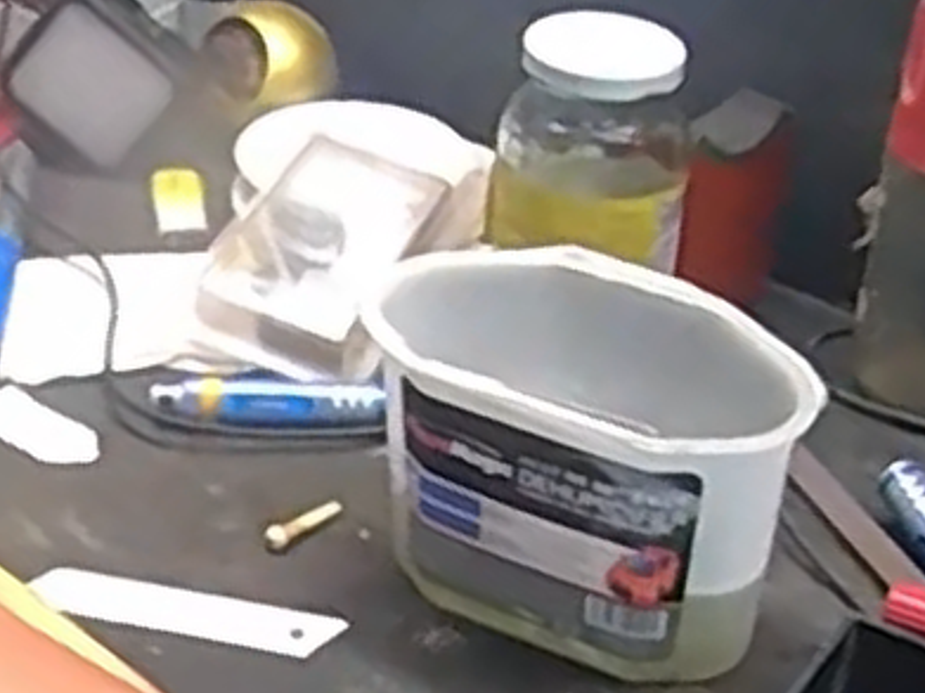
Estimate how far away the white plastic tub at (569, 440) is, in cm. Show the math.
Endpoints: (385, 405), (827, 405)
True span ≈ 14.2 cm
Apparent span = 827 − 385 = 442 px
Focal length ≈ 1540 px
Distance = focal length × true span ÷ apparent span = 1540 × 14.2 ÷ 442 = 49.5 cm
